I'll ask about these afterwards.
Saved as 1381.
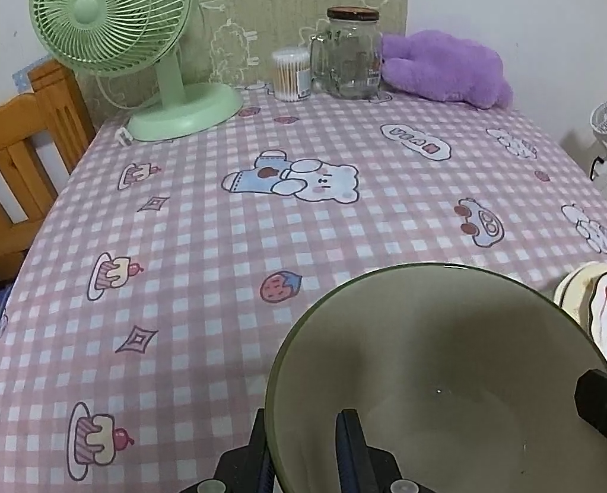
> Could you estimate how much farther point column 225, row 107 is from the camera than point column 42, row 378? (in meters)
approx. 0.266 meters
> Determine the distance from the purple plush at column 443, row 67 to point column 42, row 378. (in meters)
approx. 0.626 meters
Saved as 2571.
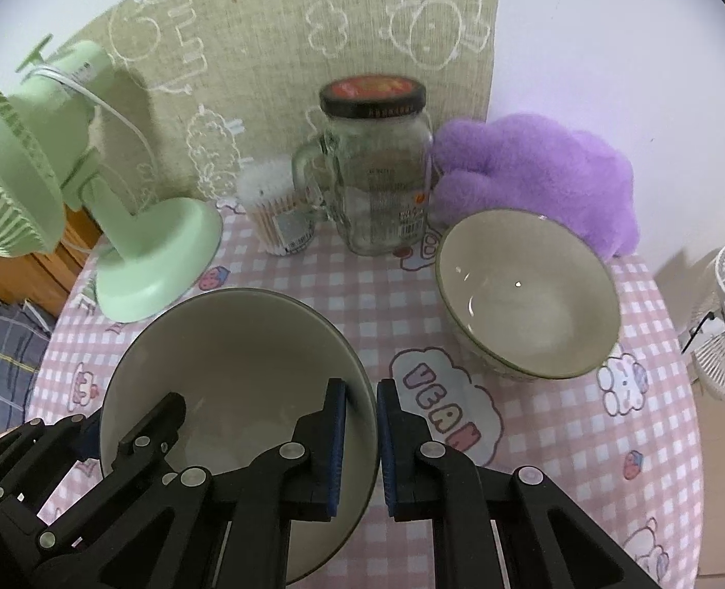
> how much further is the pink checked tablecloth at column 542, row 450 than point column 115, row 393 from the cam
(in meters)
approx. 0.061 meters
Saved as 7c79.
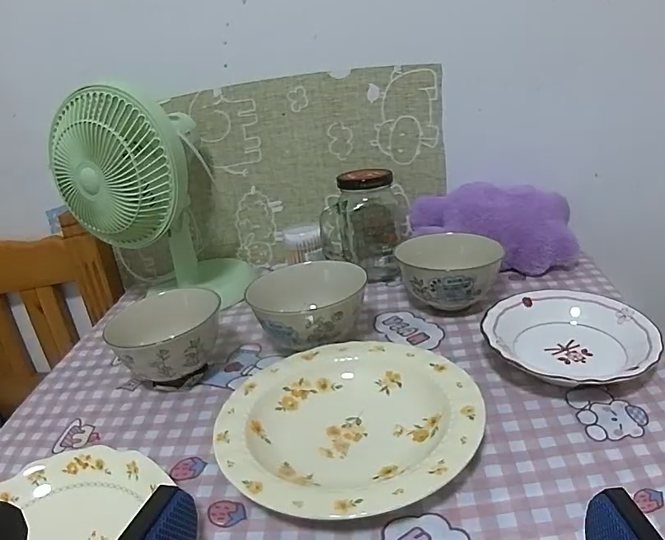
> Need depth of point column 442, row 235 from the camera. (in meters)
approx. 0.613 meters
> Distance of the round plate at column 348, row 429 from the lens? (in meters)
approx. 0.393 meters
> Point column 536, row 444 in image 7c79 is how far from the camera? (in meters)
approx. 0.349 meters
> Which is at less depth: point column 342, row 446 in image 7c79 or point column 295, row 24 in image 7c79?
point column 342, row 446 in image 7c79
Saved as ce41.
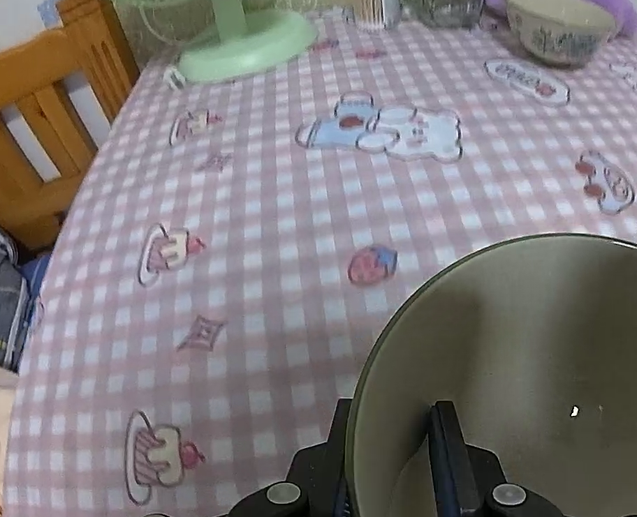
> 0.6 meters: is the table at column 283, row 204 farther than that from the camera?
no
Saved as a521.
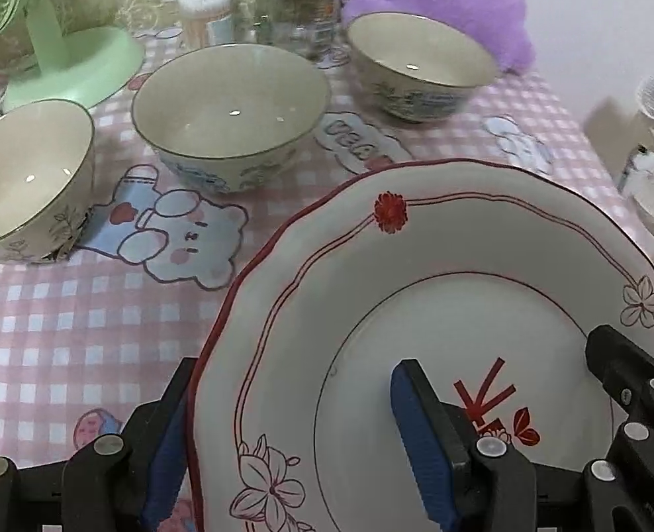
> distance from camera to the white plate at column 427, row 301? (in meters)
approx. 0.136 meters
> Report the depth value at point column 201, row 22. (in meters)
approx. 0.325 meters
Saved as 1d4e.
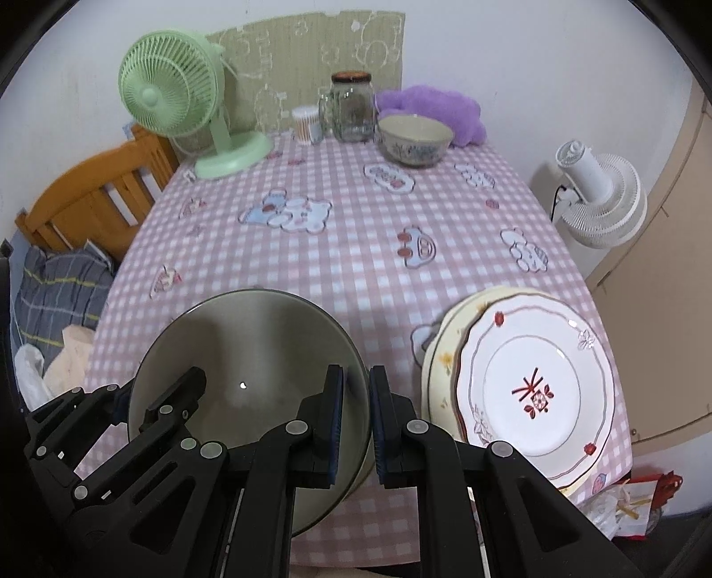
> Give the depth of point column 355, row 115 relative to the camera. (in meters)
approx. 0.414 meters
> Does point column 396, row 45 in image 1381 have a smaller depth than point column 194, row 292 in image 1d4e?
no
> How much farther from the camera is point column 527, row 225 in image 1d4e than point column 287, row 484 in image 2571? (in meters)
0.278 meters
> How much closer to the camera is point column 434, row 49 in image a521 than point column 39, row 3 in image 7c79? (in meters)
0.350 meters
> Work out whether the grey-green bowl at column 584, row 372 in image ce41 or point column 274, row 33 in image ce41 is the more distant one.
point column 274, row 33 in image ce41
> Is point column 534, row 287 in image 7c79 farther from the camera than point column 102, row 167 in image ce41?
yes
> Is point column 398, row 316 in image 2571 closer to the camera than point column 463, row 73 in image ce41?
yes
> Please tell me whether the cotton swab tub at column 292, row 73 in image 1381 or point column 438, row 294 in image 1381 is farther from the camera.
the cotton swab tub at column 292, row 73 in image 1381
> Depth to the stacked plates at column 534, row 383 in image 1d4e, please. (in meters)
approx. 0.203 meters
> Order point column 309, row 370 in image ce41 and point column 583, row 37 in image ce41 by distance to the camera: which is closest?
point column 309, row 370 in image ce41
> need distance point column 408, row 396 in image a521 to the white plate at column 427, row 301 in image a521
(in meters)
approx. 0.041 meters
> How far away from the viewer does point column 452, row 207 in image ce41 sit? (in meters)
approx. 0.280 meters
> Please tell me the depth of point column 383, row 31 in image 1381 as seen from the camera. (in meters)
approx. 0.537 meters
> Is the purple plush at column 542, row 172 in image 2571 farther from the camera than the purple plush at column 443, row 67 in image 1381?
no
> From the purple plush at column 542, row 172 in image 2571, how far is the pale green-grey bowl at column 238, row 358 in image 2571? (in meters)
approx. 0.257 meters
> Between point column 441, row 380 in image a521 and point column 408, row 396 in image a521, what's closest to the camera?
point column 408, row 396 in image a521
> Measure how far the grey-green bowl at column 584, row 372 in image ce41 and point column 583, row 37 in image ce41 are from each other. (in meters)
approx. 0.362 meters
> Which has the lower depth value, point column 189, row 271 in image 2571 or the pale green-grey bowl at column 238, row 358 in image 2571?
the pale green-grey bowl at column 238, row 358 in image 2571
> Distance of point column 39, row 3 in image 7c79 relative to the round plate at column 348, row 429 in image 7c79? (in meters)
approx. 0.842 meters
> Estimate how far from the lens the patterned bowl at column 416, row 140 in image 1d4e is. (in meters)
approx. 0.338 meters
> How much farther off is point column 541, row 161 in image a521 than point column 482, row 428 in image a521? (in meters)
approx. 0.214 meters
